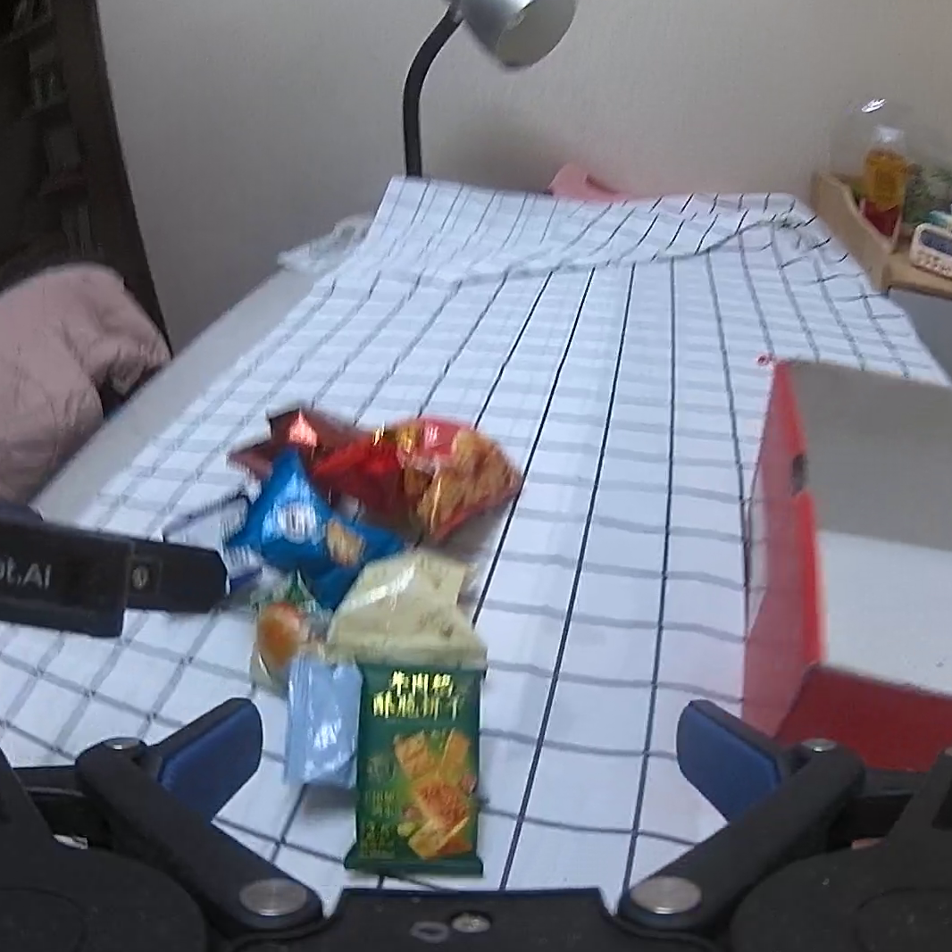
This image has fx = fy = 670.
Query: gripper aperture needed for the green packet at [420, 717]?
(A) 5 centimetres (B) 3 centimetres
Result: (A) 5 centimetres
